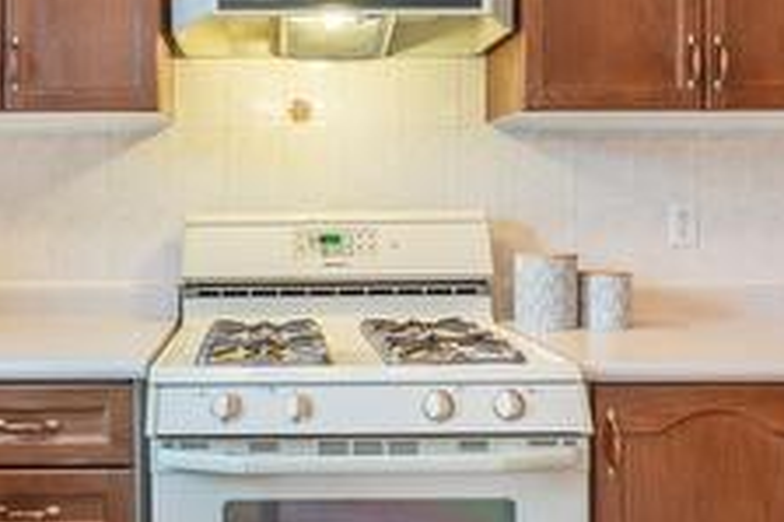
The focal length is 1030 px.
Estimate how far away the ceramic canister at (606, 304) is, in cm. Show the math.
Edge pixels: (606, 269), (606, 332)
Real size ≈ 13.8 cm
Size in pixels = 332 - 269 = 63 px
Depth = focal length × real size / size in pixels = 1030 × 13.8 / 63 = 225.6 cm
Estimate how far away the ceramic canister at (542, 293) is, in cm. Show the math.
Edge pixels: (545, 252), (545, 335)
Real size ≈ 18.4 cm
Size in pixels = 335 - 252 = 83 px
Depth = focal length × real size / size in pixels = 1030 × 18.4 / 83 = 228.3 cm
